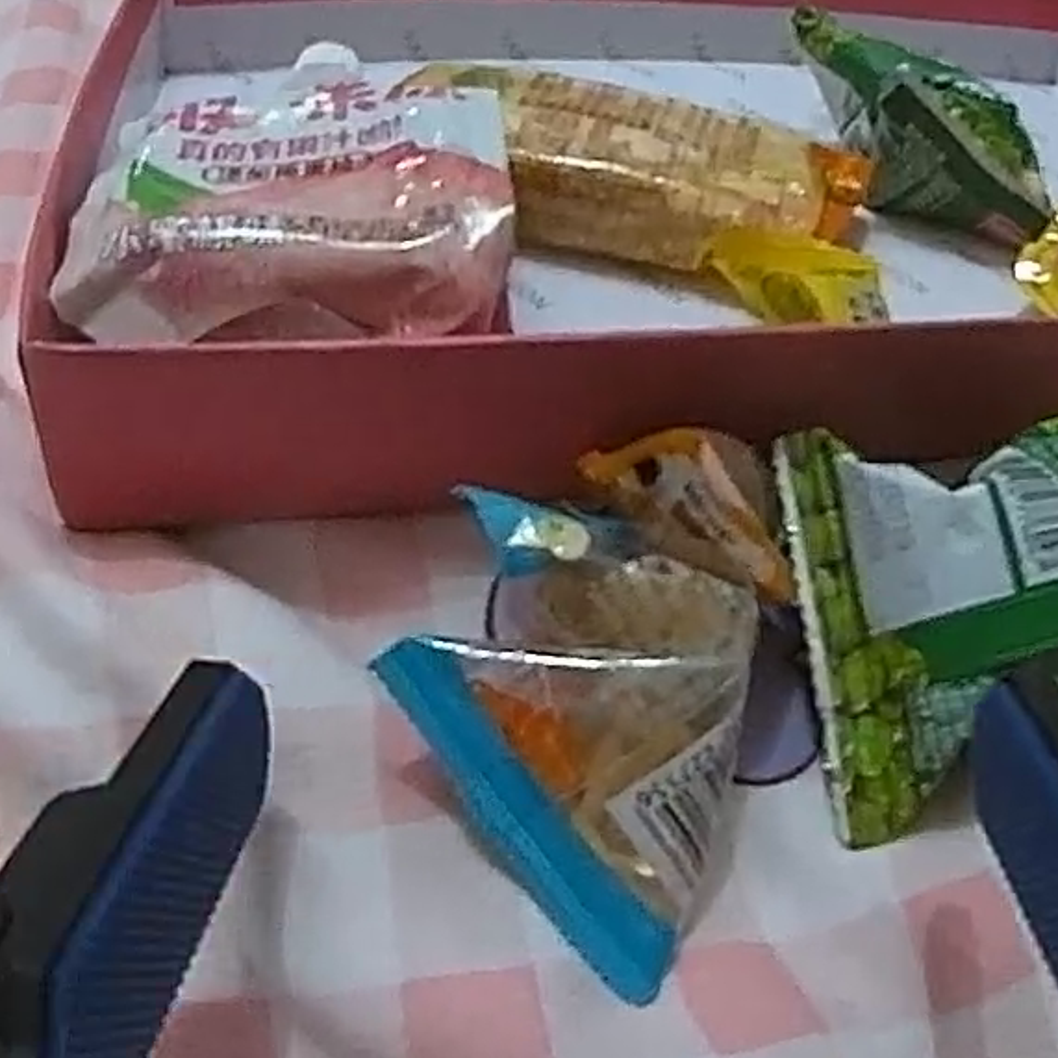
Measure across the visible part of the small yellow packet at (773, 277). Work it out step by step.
Physical span ~ 2.9 cm
Edge pixels: (714, 277), (879, 277)
Span in pixels = 879 - 714 = 165 px
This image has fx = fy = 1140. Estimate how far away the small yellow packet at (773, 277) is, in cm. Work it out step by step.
Depth = focal length * physical span / span in pixels = 1140 * 2.9 / 165 = 20.0 cm
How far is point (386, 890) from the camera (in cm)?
12.3
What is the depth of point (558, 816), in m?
0.12
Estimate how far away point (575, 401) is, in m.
0.16
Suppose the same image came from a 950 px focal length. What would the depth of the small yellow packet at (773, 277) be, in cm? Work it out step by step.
Depth = focal length * physical span / span in pixels = 950 * 2.9 / 165 = 16.7 cm
